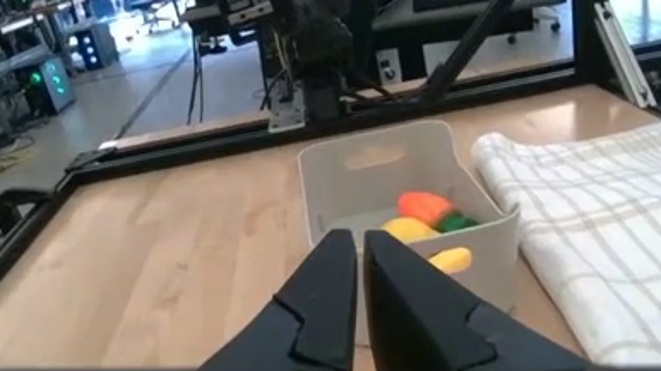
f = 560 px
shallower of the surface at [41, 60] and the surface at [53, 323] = the surface at [53, 323]
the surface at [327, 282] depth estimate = 81 mm
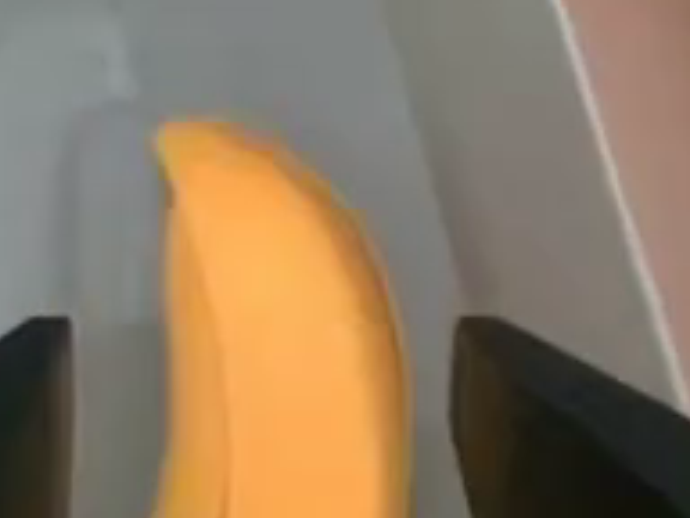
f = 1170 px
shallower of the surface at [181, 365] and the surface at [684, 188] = the surface at [181, 365]
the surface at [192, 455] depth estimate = 147 mm
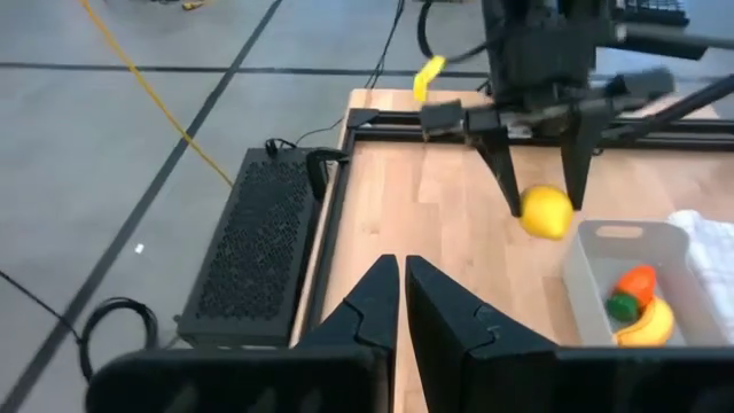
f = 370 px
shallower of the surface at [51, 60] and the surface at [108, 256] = the surface at [108, 256]
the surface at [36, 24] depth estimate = 3248 mm
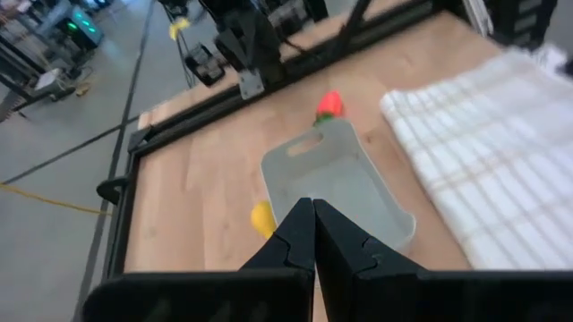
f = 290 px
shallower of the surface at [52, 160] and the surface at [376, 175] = the surface at [376, 175]
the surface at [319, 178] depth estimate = 448 mm
